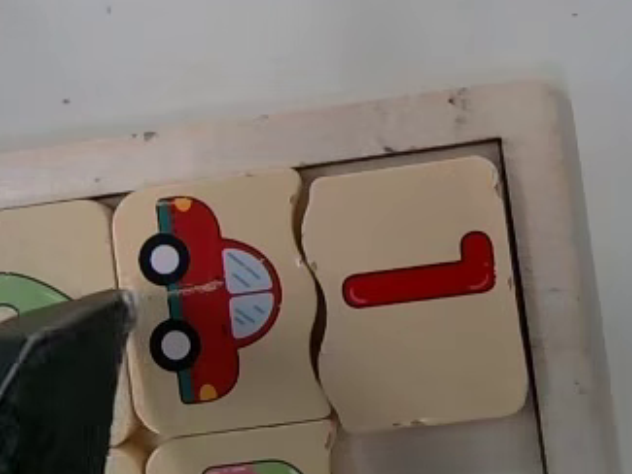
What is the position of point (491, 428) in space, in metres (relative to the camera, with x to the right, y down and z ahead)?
(0.025, 0.027, 0.106)

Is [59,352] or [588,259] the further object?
[588,259]

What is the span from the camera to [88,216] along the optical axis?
0.110 meters

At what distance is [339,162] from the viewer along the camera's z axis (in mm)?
110

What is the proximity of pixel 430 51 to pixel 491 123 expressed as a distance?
14 mm

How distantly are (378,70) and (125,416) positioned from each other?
0.061 meters

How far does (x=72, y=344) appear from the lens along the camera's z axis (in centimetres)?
8.0

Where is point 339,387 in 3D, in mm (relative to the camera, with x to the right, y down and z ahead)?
(3, 21, 106)

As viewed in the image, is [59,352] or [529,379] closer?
[59,352]

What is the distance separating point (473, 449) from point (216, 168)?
5.4 cm

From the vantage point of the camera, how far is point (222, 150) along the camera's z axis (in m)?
0.111

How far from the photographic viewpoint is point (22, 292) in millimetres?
110

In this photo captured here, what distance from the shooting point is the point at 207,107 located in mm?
114

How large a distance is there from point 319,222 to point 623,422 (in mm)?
52

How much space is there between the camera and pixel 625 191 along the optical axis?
0.109 metres

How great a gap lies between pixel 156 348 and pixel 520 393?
0.051 meters

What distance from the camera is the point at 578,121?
110mm

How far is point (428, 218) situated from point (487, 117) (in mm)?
17

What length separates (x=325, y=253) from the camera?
0.106 m

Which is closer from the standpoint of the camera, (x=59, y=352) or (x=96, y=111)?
(x=59, y=352)

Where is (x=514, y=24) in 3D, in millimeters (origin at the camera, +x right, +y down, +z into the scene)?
(29, -31, 111)
